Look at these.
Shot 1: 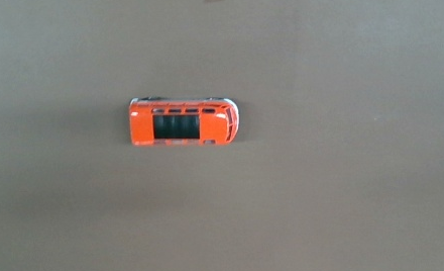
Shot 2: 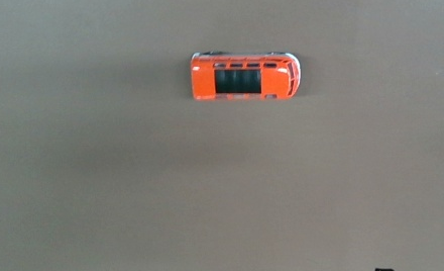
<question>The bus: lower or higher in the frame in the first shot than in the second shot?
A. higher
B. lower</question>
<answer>B</answer>
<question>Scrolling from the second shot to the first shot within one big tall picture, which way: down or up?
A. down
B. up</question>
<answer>B</answer>
